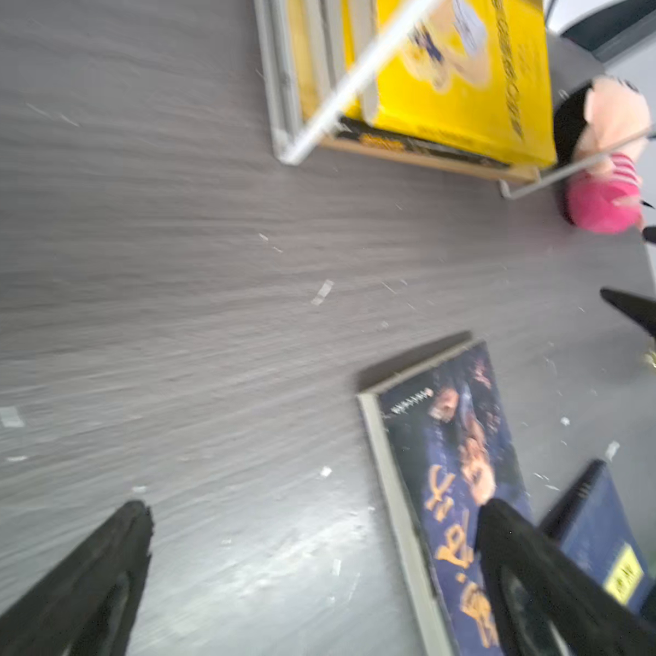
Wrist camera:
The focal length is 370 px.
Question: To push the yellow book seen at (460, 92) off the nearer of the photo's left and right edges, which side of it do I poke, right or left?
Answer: left

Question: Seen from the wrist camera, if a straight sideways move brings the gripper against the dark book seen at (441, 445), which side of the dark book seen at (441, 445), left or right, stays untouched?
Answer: right

